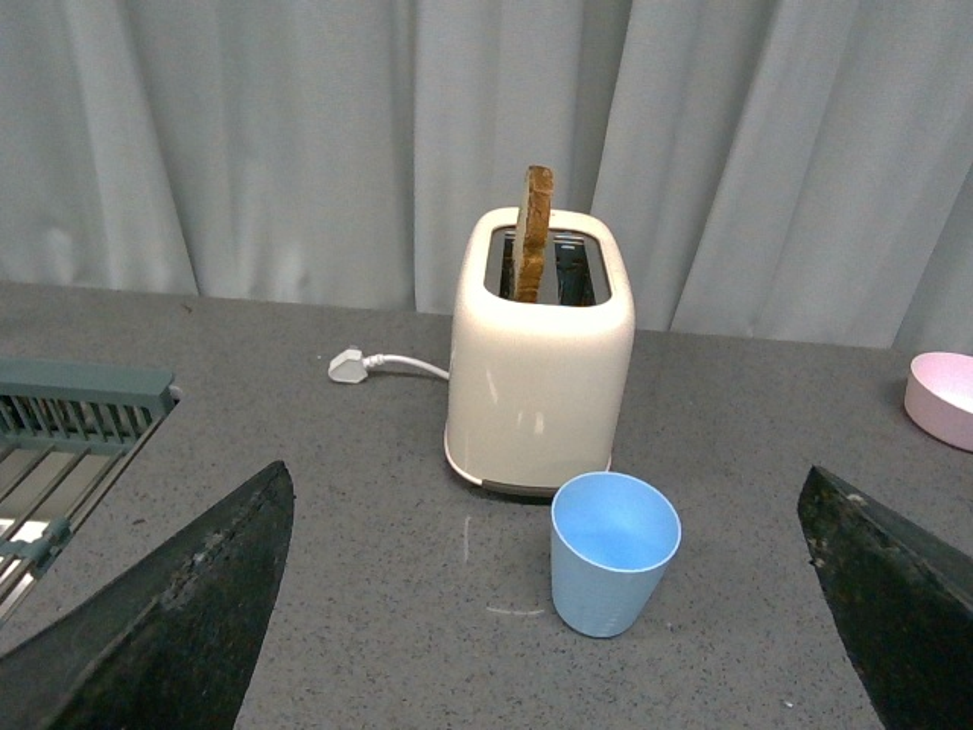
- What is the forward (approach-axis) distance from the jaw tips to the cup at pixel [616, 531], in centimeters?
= 22.0
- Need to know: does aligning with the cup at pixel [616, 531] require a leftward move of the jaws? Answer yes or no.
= No
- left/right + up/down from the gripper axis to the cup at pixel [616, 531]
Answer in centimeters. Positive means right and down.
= [7.8, 22.8]
